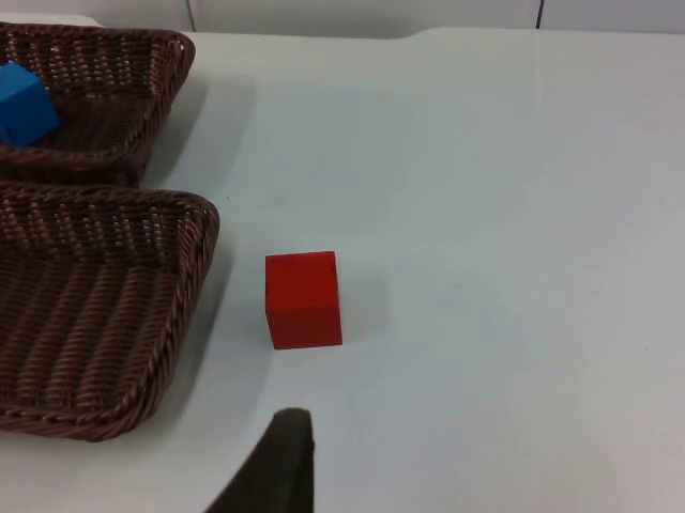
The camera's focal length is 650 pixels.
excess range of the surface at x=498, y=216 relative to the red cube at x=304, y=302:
0.110 meters
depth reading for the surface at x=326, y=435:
0.423 meters
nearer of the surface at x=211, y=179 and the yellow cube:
No yellow cube in this image
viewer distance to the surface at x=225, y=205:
0.568 meters
